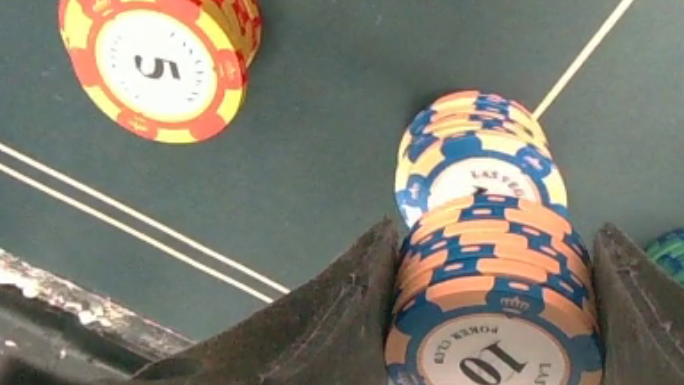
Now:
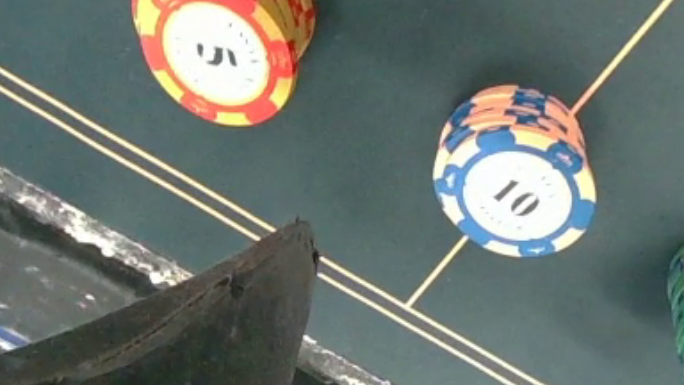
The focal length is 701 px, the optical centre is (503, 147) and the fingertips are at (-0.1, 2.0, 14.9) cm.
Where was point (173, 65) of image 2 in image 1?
[108, 80]
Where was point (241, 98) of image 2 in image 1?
[185, 114]
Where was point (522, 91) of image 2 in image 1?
[484, 96]
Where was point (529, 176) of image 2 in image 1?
[497, 182]
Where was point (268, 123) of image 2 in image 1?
[215, 139]
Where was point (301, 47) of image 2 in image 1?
[248, 57]
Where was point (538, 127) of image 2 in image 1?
[505, 131]
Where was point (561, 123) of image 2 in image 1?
[526, 127]
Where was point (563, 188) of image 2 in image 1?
[533, 192]
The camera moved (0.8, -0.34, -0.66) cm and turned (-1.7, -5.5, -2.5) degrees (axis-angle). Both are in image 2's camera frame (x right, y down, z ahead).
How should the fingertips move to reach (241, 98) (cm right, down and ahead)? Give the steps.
Same point in image 1: (185, 114)
Lens distortion: small
Corrected for the turn = (185, 114) rotated by (1.7, 5.5, 2.5) degrees = (265, 83)
Disparity in x = 265 - 241 = 24 px
Pixels from centre = 265 - 503 = -238 px
Depth = (focal length · move right - pixels from centre · move ahead) / disparity = (701 · 0.8 - (-238) · (-0.66)) / 24 = (560.8 - 157.08) / 24 = 403.72 / 24 = 16.8 cm
Right of the camera = (x - centre x) · depth / focal length = (241 - 503) · 16.8 / 701 = -6.3 cm
Down from the camera = (y - centre y) · depth / focal length = (98 - 147) · 16.8 / 701 = -1.2 cm
From the fingertips = (right, down, depth) - fingertips = (-6.3, -1.2, 16.8) - (-0.1, 2.0, 14.9) = (-6.2, -3.2, 1.9) cm
Between the fingers? no
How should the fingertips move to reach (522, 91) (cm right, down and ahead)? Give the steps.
Same point in image 1: (484, 96)
Lens distortion: small
Corrected for the turn = (484, 96) rotated by (1.7, 5.5, 2.5) degrees = (554, 76)
Disparity in x = 554 - 522 = 32 px
Pixels from centre = 554 - 503 = 51 px
Depth = (focal length · move right - pixels from centre · move ahead) / disparity = (701 · 0.8 - 51 · (-0.66)) / 32 = (560.8 - (-33.66)) / 32 = 594.46 / 32 = 18.6 cm
Right of the camera = (x - centre x) · depth / focal length = (522 - 503) · 18.6 / 701 = 0.5 cm
Down from the camera = (y - centre y) · depth / focal length = (91 - 147) · 18.6 / 701 = -1.5 cm
From the fingertips = (right, down, depth) - fingertips = (0.5, -1.5, 18.6) - (-0.1, 2.0, 14.9) = (0.6, -3.5, 3.7) cm
Between the fingers? no
